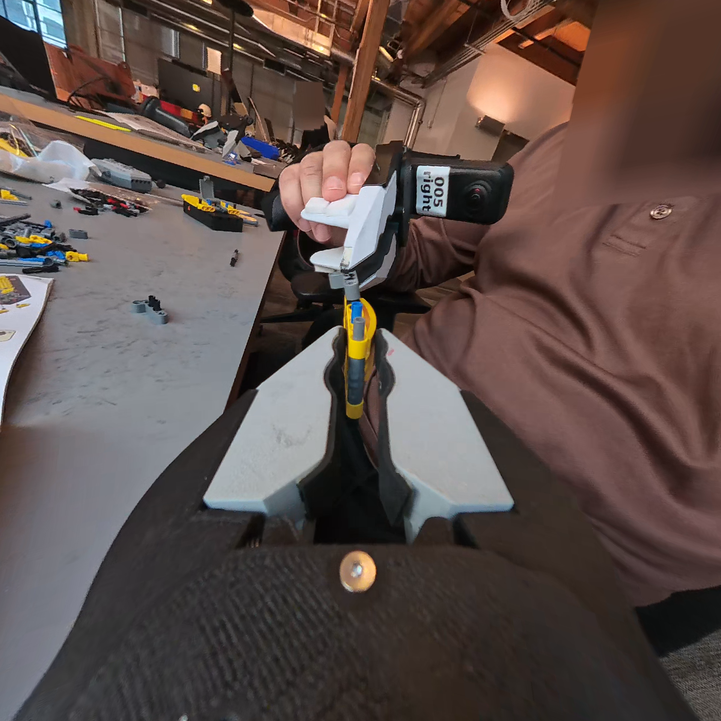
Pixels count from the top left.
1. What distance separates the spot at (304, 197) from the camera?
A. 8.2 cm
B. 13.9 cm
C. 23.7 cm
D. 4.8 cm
C. 23.7 cm
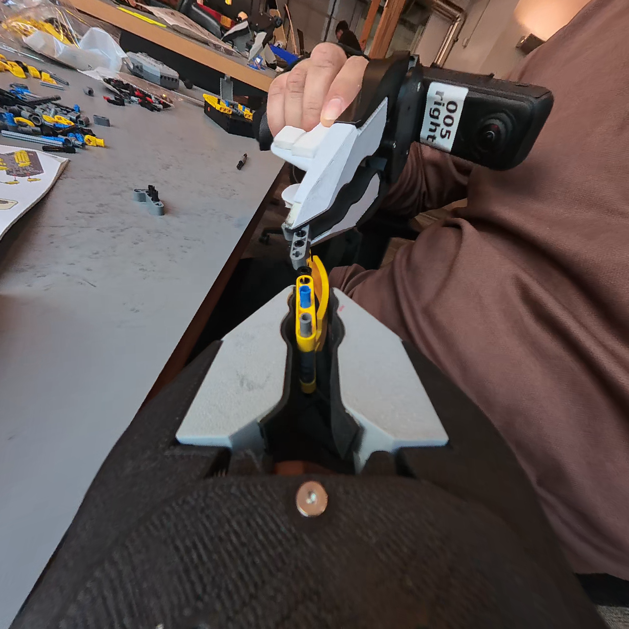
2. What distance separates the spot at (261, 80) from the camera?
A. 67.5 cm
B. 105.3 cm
A. 67.5 cm
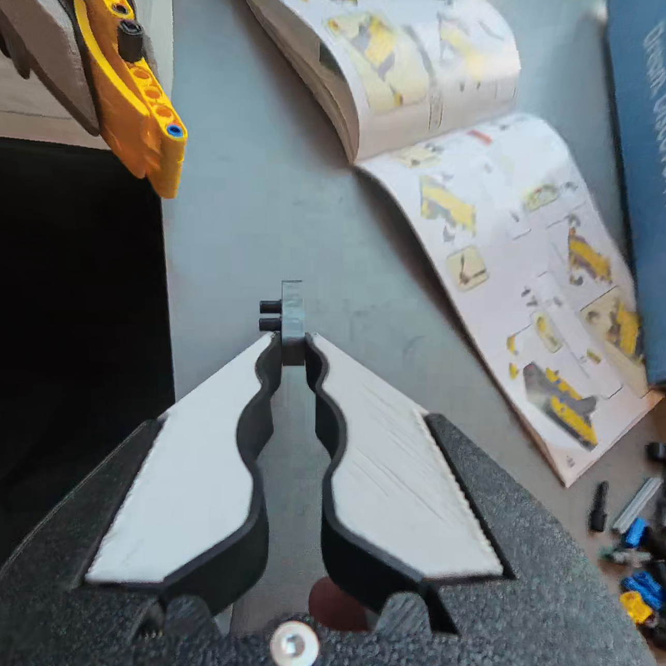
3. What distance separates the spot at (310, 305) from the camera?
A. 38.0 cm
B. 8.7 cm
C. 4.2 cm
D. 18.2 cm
D. 18.2 cm
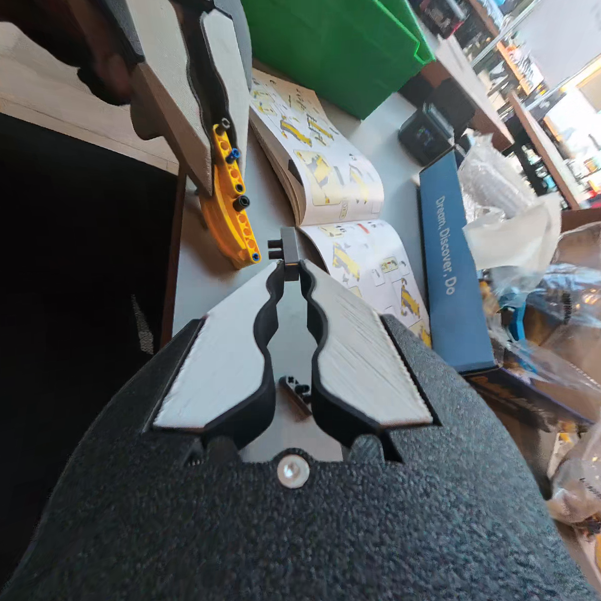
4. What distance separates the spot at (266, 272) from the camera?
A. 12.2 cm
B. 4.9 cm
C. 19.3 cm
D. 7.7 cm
A. 12.2 cm
